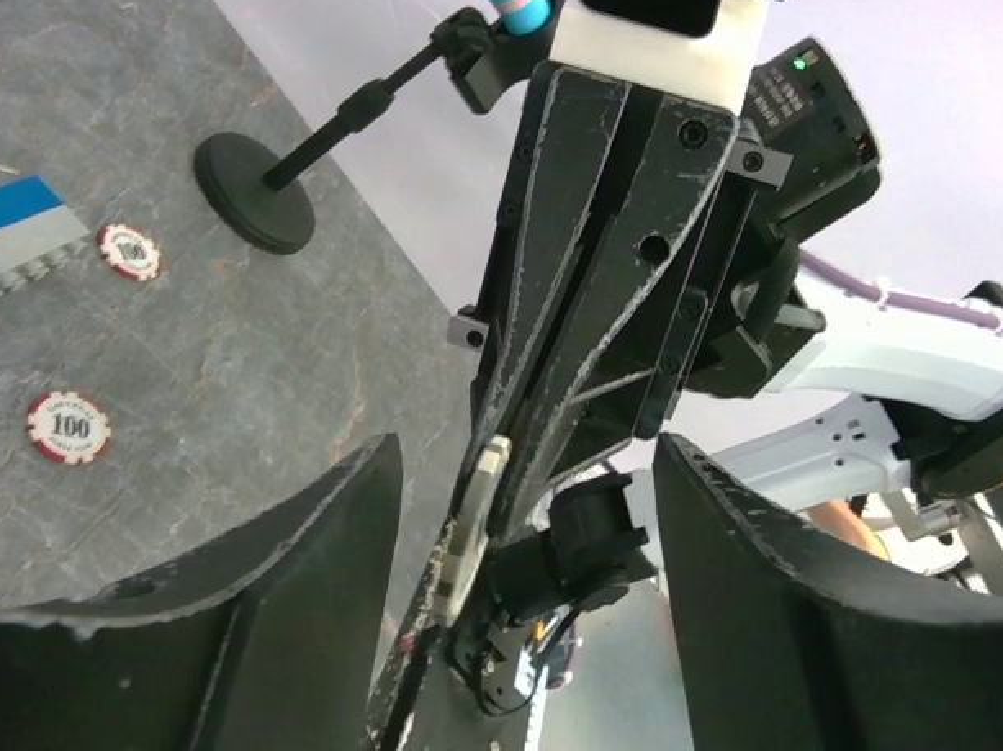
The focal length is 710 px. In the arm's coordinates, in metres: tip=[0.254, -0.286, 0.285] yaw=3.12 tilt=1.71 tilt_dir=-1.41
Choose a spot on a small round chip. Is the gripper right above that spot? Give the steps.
Small round chip: at (69, 424)
Where the gripper would land: (499, 464)
Offset right in the picture: about -0.040 m
Offset up in the picture: about 0.159 m
Picture right, in the arm's axes = (cos(yaw), sin(yaw)) = (cos(3.12), sin(3.12)) = (-1.000, 0.022)
Picture up, in the arm's axes = (-sin(yaw), cos(yaw)) = (-0.022, -1.000)
Move = offset right * picture right + offset up * picture up = -0.040 * (-1.000, 0.022) + 0.159 * (-0.022, -1.000) = (0.037, -0.160) m
Goal = tip + move = (0.254, -0.286) + (0.037, -0.160) = (0.291, -0.446) m
Length of the move = sqrt(0.037^2 + (-0.160)^2) = 0.164 m
Lined up (within 0.02 m)? 0.164 >= 0.02, so no
